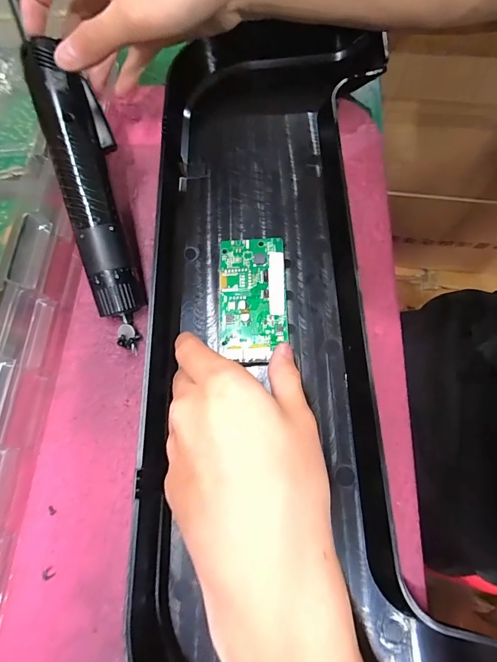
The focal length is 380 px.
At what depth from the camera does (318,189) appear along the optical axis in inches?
11.97

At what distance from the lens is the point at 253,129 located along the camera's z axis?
12.65 inches

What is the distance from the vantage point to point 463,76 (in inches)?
15.92

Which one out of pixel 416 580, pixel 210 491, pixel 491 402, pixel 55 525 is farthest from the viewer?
pixel 491 402

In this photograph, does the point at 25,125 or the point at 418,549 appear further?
the point at 25,125

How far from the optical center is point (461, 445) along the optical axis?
38.1 cm

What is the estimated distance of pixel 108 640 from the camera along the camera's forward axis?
23.5 cm

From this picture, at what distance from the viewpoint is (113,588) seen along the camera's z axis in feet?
0.787

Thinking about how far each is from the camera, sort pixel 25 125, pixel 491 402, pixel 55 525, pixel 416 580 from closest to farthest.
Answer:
pixel 416 580 → pixel 55 525 → pixel 25 125 → pixel 491 402

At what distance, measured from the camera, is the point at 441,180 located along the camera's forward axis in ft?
1.833

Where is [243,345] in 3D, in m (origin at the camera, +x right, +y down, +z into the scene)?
(-0.003, 0.009, 0.263)

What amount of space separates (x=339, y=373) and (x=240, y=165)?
0.621 ft

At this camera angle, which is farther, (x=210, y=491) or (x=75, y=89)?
(x=75, y=89)

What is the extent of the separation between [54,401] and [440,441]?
35.1 cm

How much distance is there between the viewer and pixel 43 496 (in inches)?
10.27

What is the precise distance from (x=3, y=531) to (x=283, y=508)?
0.196m

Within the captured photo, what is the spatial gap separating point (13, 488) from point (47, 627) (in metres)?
0.080

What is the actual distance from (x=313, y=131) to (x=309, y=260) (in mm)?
123

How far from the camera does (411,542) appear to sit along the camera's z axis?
234 millimetres

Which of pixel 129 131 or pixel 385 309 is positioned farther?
pixel 129 131

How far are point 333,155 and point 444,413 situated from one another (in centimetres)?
27.6

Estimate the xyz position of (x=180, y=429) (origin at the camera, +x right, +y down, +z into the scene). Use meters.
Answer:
(-0.032, 0.045, 0.185)

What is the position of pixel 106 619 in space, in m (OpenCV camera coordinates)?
(-0.081, 0.164, 0.236)
